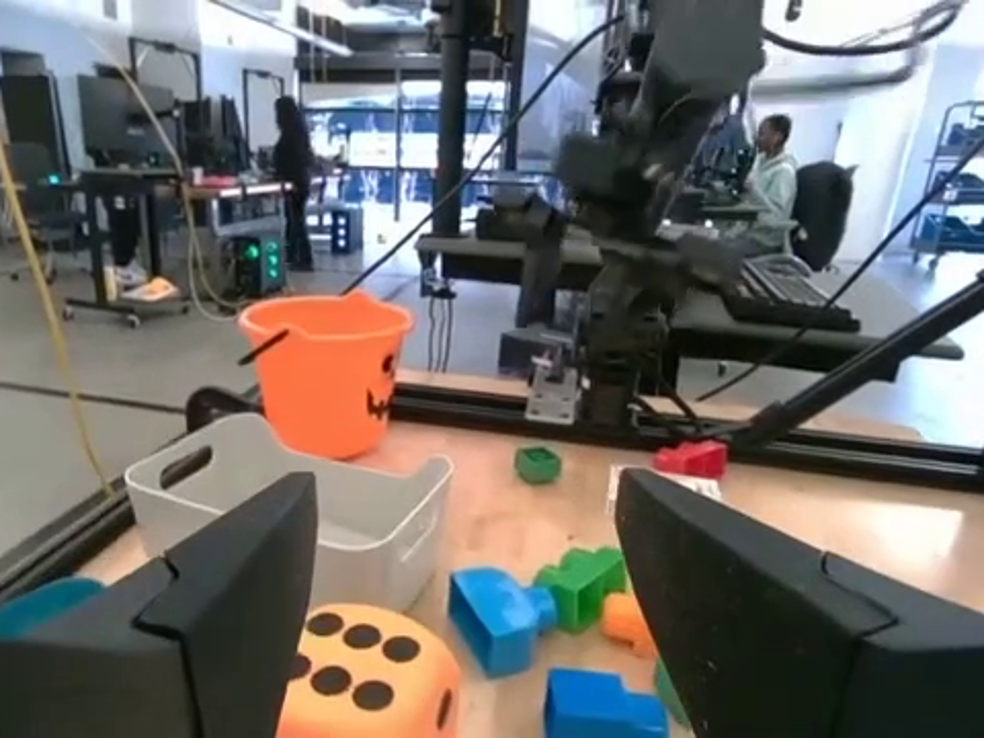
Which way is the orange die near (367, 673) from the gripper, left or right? left
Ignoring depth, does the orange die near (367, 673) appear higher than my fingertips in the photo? no
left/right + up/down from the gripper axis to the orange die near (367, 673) 0.024m left, 0.153m down
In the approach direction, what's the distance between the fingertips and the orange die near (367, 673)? 0.118m
